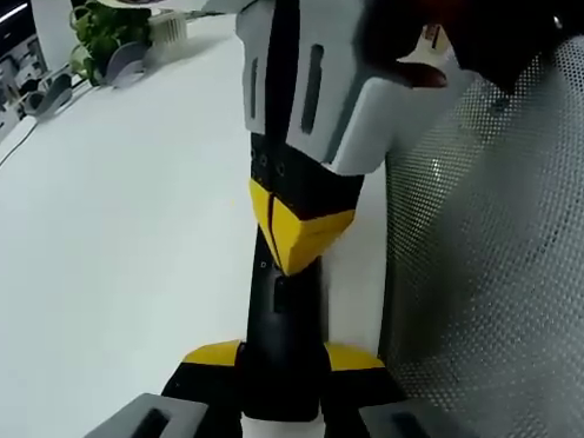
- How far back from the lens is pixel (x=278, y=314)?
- 12.3 centimetres
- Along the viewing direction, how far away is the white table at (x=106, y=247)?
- 15.9 centimetres
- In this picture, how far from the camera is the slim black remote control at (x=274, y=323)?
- 11.9 centimetres
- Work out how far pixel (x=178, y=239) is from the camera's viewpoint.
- 16.6 centimetres
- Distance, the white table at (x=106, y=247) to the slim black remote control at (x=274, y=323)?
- 14.9 centimetres
